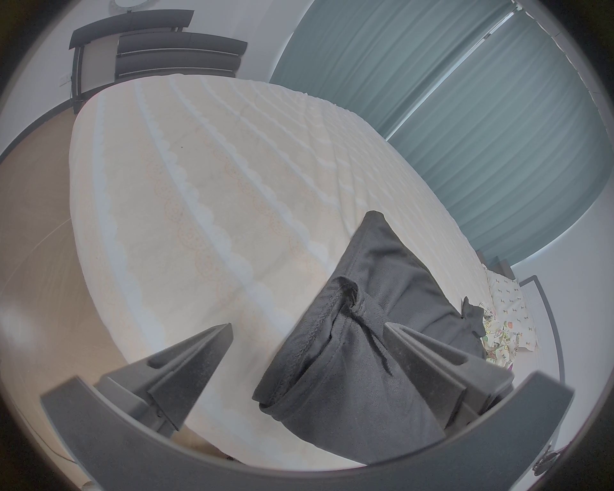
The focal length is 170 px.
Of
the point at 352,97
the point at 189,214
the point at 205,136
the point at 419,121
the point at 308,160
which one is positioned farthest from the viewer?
the point at 352,97

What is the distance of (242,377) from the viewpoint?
89mm

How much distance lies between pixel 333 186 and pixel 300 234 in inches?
4.80

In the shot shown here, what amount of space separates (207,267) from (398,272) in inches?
9.05

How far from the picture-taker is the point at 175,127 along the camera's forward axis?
0.16 meters

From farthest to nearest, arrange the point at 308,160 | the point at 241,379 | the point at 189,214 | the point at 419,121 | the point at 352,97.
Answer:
the point at 352,97 > the point at 419,121 > the point at 308,160 > the point at 189,214 > the point at 241,379

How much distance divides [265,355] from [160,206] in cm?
14.6

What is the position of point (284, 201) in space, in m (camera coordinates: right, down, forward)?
(-0.026, -0.050, 0.186)

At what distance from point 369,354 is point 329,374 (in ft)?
0.14

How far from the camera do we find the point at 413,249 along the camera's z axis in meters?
0.30

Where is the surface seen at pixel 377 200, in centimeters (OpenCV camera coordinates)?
(14.5, -9.3, 31.8)

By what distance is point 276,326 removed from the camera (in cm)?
11.7

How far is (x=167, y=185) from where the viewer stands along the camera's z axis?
12.1 cm

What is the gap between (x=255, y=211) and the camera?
0.16 m

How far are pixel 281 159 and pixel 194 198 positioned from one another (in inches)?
5.61

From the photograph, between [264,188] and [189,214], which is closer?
[189,214]

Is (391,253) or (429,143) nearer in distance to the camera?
(391,253)

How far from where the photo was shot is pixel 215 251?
0.12 meters

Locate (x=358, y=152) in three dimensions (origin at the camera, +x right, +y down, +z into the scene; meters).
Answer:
(0.154, -0.273, 0.437)

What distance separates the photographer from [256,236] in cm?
14.6

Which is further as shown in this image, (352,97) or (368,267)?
(352,97)

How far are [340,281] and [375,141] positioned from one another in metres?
0.84

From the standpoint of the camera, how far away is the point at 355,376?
0.12 metres
